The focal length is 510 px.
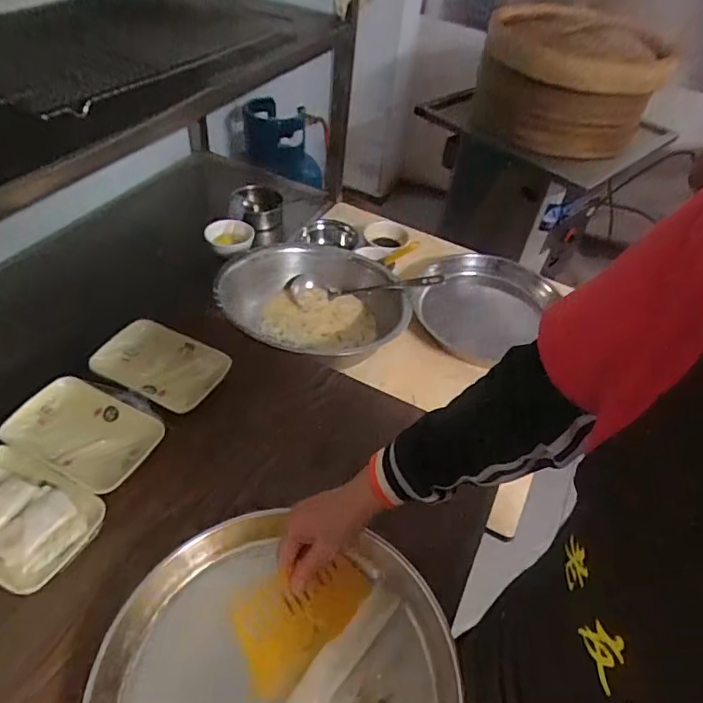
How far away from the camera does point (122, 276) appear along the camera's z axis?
1270 millimetres

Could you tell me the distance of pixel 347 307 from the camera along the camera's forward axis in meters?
1.078

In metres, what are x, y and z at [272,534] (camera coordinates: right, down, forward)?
(-0.092, 0.214, 0.598)

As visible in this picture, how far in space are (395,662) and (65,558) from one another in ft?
1.256

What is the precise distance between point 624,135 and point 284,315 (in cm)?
116.6

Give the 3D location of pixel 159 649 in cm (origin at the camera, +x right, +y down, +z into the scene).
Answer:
(-19.7, 30.7, 52.5)

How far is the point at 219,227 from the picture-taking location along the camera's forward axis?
118.8 centimetres

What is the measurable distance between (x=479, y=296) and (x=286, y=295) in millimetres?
437

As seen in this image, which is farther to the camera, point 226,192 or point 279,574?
point 226,192

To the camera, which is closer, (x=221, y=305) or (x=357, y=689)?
(x=357, y=689)

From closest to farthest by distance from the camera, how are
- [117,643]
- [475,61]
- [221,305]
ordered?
[117,643], [221,305], [475,61]

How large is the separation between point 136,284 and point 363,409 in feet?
2.690

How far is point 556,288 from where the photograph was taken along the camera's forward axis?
1.137 meters

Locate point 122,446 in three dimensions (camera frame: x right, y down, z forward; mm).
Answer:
(-302, 125, 671)

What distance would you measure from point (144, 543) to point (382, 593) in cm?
29.1

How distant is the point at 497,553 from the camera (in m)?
0.802

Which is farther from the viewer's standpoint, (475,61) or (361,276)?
(475,61)

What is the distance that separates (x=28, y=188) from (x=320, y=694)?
2.075 ft

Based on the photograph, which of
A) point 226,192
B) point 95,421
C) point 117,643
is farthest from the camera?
point 226,192

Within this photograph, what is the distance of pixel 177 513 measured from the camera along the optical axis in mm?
643

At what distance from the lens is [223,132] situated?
5.303 feet

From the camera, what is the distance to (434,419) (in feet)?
1.664

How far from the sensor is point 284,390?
2.491 feet
